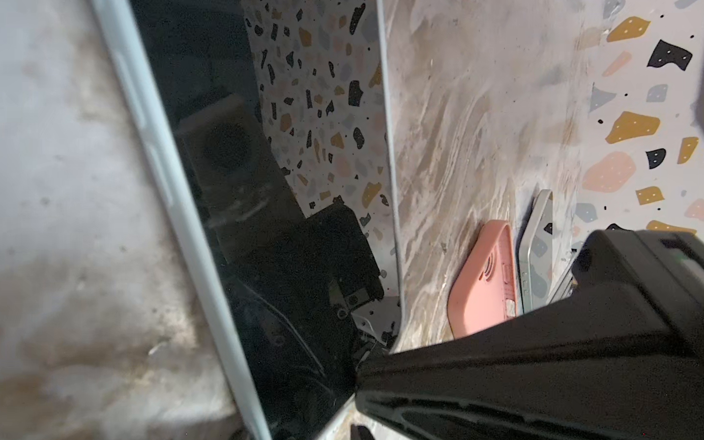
Which of the surface at (460, 239) and the surface at (611, 273) is the camera farther from? The surface at (460, 239)
Which one is farther, camera-wise: the surface at (599, 1) or the surface at (202, 278)? The surface at (599, 1)
what is distance between the surface at (202, 278) and the surface at (611, 273)
[mm] 122 mm
Can you tell if the surface at (477, 256) is closer to the camera than the surface at (207, 403)? Reply YES or NO. NO
So how far away from us is the surface at (600, 155) in this picture in mm? 594 mm
